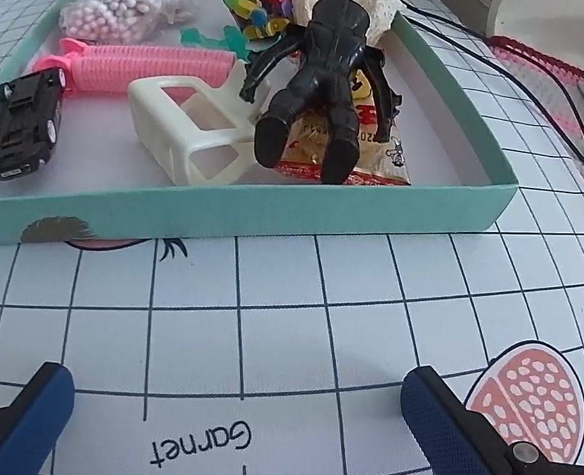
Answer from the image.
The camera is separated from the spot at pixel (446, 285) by 0.141m.
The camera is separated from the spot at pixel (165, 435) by 0.098m.
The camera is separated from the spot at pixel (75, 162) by 0.151m.
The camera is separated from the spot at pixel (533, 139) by 0.212m.
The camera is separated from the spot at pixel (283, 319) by 0.125m.
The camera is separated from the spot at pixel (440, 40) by 0.277m.
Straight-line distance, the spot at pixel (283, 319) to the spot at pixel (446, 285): 0.064m.
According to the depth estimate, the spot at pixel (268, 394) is 0.110m from the camera.
